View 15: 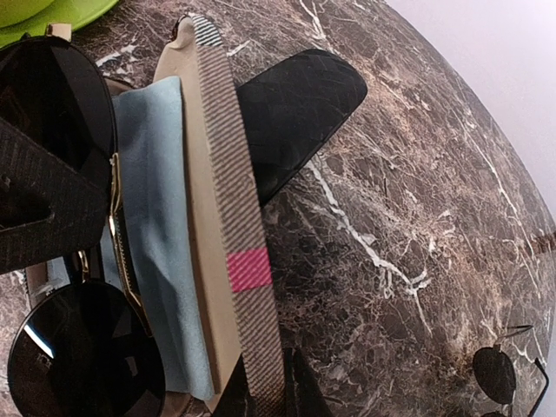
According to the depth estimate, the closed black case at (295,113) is 6 inches from the camera.
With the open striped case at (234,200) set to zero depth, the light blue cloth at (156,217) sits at 2 inches.
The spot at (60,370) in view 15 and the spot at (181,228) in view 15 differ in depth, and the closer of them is the spot at (60,370) in view 15.
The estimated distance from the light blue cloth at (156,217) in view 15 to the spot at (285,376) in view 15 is 3 inches.
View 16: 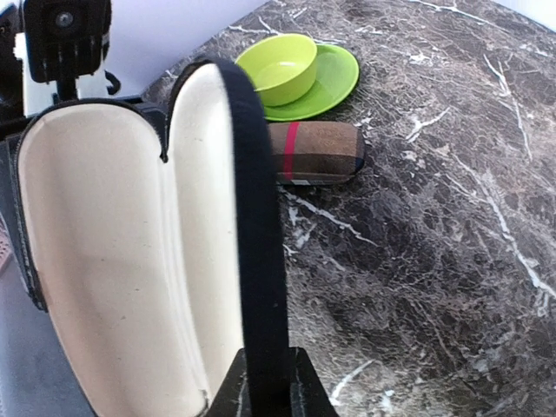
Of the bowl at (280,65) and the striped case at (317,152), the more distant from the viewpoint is the bowl.
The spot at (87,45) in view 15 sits 7 inches from the camera.
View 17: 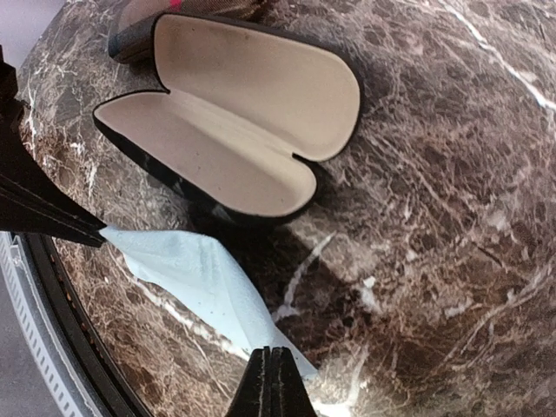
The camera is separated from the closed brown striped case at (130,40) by 8 inches.
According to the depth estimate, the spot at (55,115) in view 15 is 3 inches from the camera.
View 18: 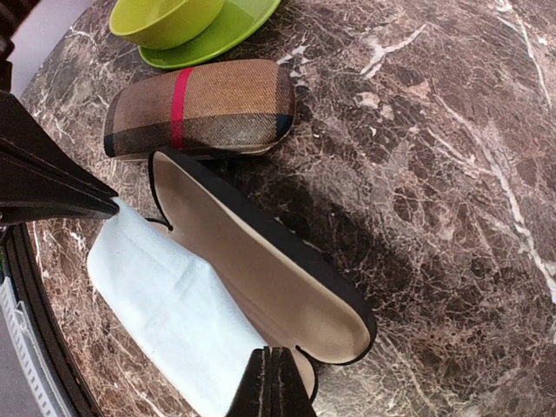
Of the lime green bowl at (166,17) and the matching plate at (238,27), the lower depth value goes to the lime green bowl.
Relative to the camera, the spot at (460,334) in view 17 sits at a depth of 5 inches.
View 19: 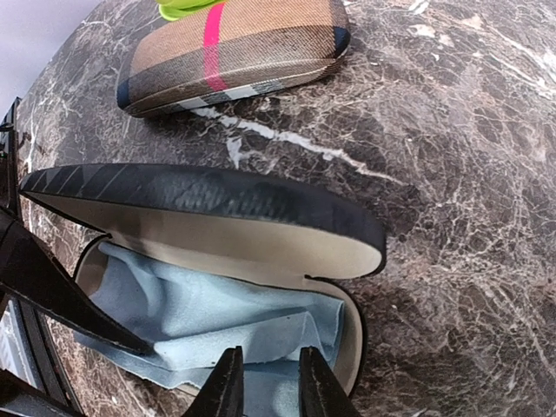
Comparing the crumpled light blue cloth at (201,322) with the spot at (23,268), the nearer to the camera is the spot at (23,268).
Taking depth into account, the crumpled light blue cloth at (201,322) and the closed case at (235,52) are 5 inches apart.
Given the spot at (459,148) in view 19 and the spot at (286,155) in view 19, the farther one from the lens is the spot at (286,155) in view 19.
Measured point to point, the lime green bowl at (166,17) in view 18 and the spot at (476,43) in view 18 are 9 inches apart.
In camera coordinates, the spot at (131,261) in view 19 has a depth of 6 inches.
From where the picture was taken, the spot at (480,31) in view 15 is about 13 inches away.
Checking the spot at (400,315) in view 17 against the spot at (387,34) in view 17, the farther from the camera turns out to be the spot at (387,34) in view 17.
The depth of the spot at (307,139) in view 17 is 6 inches.
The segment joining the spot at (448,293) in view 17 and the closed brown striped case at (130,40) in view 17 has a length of 11 inches.
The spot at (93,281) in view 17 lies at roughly 8 inches from the camera.
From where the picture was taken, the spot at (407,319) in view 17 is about 5 inches away.
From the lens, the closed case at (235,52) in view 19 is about 5 inches away.
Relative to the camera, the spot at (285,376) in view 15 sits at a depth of 3 inches.
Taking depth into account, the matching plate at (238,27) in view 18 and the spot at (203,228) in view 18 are 6 inches apart.
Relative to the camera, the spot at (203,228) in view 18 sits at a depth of 7 inches.
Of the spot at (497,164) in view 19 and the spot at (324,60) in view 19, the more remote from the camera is the spot at (324,60) in view 19.
